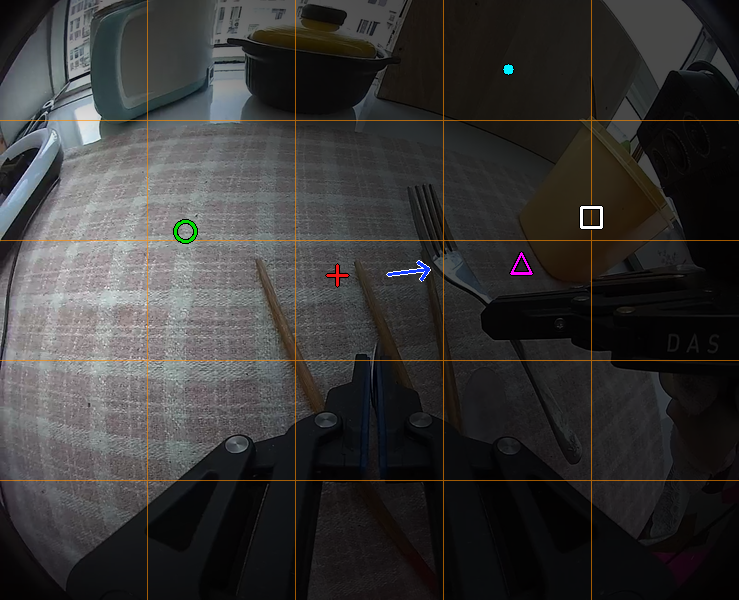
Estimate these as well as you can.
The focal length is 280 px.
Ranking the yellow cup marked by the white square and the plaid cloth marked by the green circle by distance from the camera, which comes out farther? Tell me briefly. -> Looks like the yellow cup.
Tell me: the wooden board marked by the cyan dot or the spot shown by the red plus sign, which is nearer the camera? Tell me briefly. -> the spot shown by the red plus sign
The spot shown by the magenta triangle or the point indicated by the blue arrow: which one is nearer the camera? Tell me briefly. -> I'd say the point indicated by the blue arrow.
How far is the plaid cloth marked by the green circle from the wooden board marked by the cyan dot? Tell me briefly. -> 50.1 cm
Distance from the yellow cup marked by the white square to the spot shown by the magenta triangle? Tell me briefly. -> Roughly 8.2 cm in a straight line.
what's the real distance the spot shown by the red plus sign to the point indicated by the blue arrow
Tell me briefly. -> That's roughly 6.4 cm.
